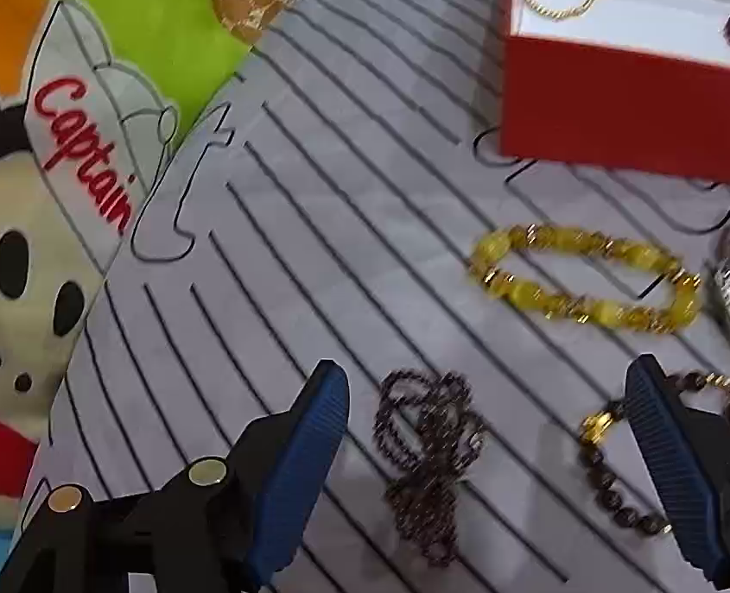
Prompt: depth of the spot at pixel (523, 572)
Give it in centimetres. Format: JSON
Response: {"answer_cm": 14.7}

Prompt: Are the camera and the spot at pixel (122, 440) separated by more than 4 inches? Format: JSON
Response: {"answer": true}

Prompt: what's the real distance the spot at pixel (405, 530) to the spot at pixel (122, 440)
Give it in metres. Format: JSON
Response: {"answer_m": 0.112}

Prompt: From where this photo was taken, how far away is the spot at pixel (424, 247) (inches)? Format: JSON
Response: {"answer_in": 8.1}

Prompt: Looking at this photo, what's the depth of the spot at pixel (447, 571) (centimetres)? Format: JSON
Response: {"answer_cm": 15.2}

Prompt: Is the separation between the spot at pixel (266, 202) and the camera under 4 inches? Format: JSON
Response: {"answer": false}

